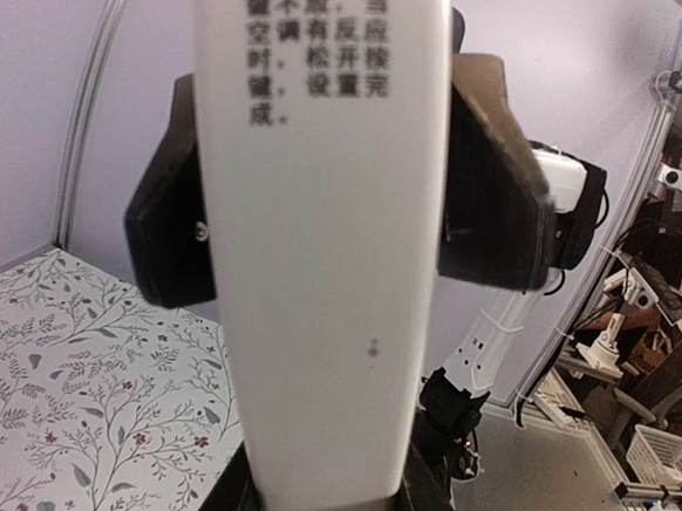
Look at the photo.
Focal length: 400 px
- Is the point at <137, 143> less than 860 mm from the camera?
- yes
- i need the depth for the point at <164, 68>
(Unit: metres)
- Approximately 0.614 m.
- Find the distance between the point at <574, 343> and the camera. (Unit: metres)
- Depth: 1.240 m.
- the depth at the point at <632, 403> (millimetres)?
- 1268 mm from the camera.
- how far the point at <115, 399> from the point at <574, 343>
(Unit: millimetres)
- My estimate is 1387 mm.
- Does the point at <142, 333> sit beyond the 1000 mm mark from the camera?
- no
